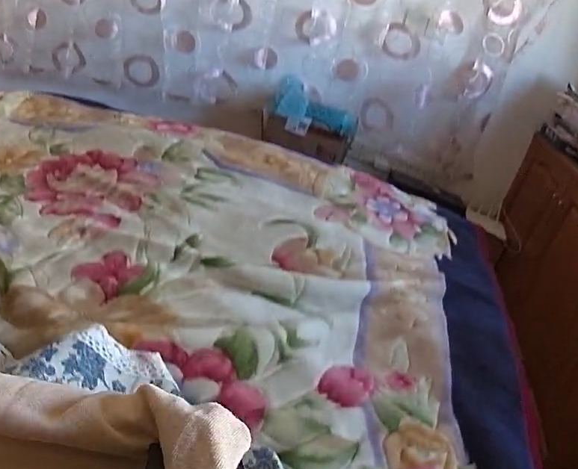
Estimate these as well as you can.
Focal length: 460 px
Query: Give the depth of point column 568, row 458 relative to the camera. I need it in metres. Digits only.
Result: 1.03
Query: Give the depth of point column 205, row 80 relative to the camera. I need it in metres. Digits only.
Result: 1.73
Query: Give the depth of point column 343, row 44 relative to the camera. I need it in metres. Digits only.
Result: 1.64
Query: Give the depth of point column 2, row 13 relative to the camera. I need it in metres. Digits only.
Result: 1.55
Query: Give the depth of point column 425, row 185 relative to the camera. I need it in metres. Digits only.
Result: 1.72
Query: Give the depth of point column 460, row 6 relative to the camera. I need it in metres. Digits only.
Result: 1.47
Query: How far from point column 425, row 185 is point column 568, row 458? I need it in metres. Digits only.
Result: 1.06
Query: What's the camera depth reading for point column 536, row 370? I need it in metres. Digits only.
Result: 1.33
